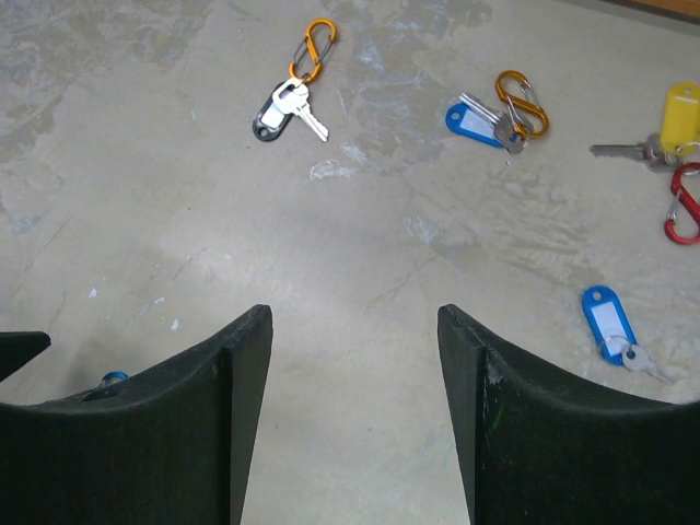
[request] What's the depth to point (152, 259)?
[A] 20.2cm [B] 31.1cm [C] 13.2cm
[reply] B
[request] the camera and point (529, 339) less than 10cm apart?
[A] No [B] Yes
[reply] A
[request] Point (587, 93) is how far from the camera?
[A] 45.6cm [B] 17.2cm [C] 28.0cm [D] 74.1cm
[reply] C
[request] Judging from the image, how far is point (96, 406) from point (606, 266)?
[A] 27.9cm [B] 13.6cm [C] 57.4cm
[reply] A
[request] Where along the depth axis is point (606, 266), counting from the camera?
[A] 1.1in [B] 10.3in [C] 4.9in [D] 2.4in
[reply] B
